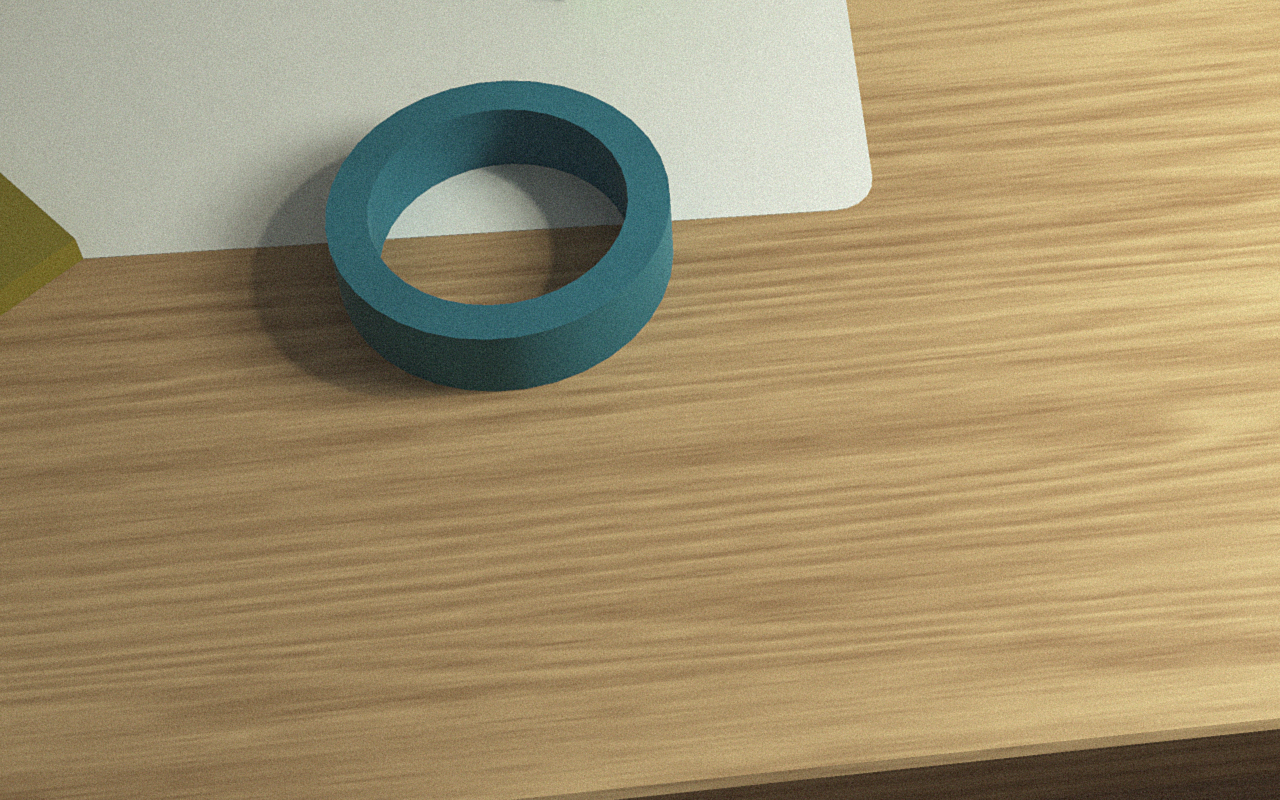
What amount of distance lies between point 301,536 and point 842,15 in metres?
0.253

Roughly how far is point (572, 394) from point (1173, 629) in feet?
0.580

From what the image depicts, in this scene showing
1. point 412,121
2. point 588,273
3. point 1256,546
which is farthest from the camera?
point 412,121

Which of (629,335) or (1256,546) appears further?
(629,335)

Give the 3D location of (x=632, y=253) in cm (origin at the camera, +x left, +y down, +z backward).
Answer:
(0.2, -4.2, -58.2)

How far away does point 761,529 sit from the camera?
55.3 cm

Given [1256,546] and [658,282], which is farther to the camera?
[658,282]

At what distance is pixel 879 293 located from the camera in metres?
0.600

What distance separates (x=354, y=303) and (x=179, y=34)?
15.0 centimetres

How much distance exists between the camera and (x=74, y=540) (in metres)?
0.562

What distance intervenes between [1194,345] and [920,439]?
8.5 cm

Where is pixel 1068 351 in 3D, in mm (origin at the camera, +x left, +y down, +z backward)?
(-122, -14, -584)

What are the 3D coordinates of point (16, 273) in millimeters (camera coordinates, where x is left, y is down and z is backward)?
(185, -38, -608)

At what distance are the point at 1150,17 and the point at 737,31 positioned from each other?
0.133 metres

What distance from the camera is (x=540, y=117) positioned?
61.8 centimetres

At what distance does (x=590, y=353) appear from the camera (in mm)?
583

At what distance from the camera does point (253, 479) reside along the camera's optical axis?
1.875 ft

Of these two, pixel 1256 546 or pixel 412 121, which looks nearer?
pixel 1256 546

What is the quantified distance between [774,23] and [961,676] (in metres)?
0.245

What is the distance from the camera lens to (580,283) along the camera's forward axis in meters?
0.576

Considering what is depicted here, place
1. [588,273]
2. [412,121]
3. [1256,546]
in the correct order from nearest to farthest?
1. [1256,546]
2. [588,273]
3. [412,121]

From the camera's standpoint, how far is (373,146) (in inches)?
24.09

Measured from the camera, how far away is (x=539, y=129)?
0.623m
